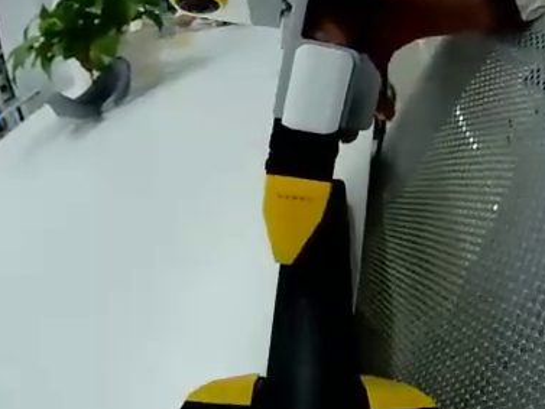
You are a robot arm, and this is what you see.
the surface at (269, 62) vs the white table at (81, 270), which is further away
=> surface at (269, 62)
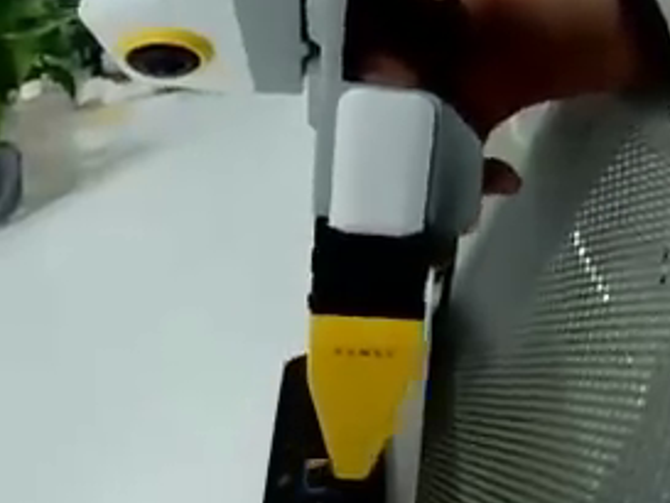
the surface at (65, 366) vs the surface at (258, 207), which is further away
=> surface at (258, 207)
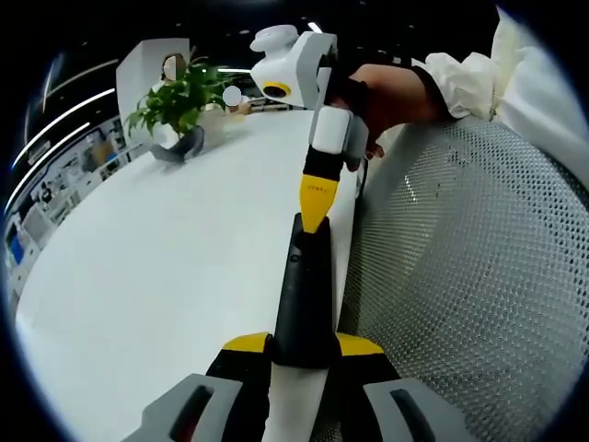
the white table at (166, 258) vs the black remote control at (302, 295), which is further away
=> white table
